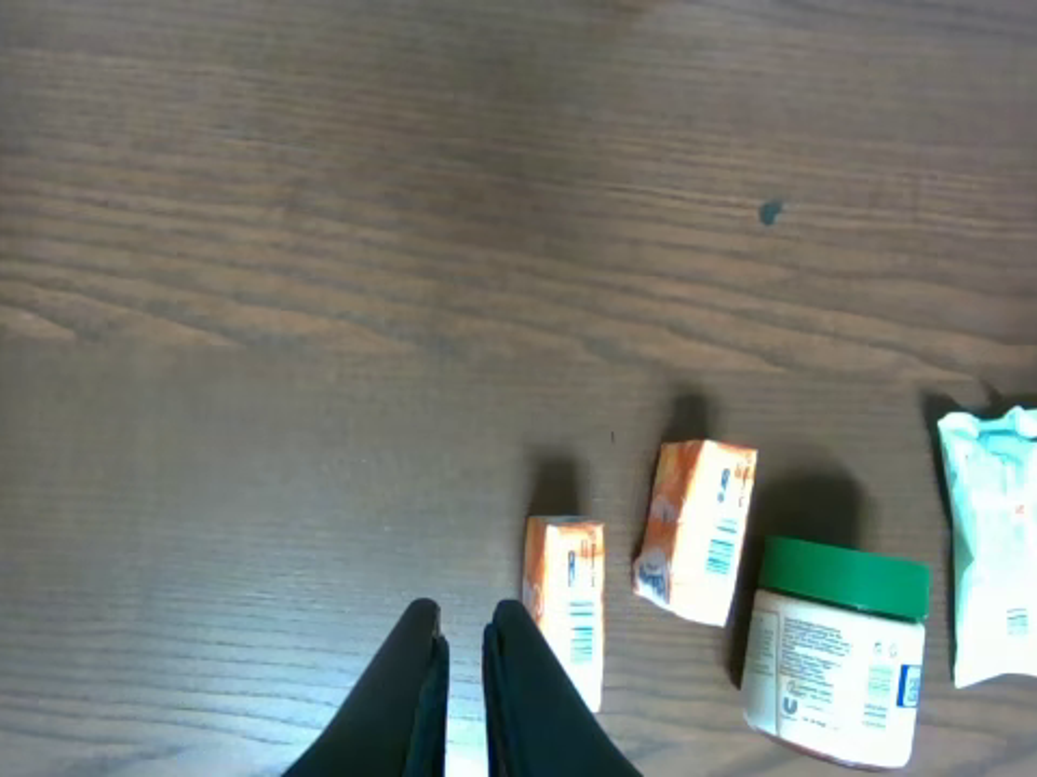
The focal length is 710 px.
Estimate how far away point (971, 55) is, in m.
0.385
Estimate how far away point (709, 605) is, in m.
0.288
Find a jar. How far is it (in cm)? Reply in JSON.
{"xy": [835, 639], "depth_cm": 28.0}
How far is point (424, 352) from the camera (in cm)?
34.0
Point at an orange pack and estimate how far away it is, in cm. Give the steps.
Location: (705, 473)
Endpoints: (676, 612), (714, 444)
Span in pixels = √((714 - 676)² + (612 - 444)²) = 172 px
Actual span ≈ 7.1 cm
Distance from the camera = focal length × actual span / span in pixels = 710 × 7.1 / 172 = 29.3 cm
